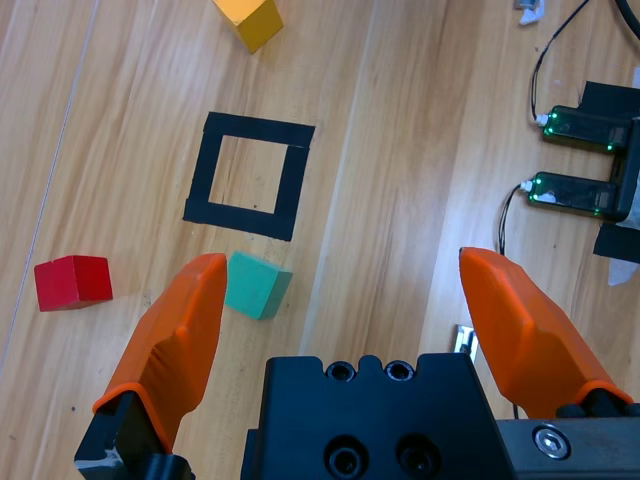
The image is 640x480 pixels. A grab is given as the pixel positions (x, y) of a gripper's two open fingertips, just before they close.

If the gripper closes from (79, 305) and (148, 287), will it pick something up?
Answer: No

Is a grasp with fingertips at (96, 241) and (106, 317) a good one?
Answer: Yes

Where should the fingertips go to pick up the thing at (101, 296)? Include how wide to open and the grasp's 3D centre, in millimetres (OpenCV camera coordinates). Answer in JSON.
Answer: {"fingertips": [[81, 251], [91, 315]], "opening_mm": 59, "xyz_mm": [-211, 36, 355]}

